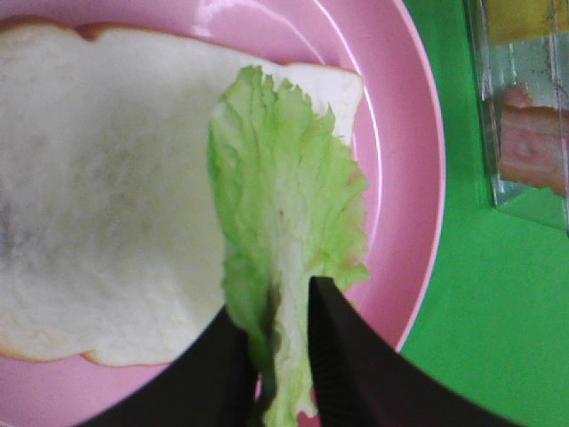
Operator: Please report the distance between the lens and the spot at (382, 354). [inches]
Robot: It's roughly 3.2 inches from the lens.
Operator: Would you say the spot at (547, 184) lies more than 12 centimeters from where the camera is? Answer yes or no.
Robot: Yes.
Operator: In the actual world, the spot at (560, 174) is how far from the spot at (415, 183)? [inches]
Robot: Somewhere around 3.2 inches.
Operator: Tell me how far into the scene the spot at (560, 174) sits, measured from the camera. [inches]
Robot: That's 8.4 inches.
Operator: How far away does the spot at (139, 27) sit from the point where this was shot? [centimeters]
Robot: 12.7 centimeters or so.
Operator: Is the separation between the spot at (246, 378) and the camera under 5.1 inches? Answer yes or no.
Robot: Yes.
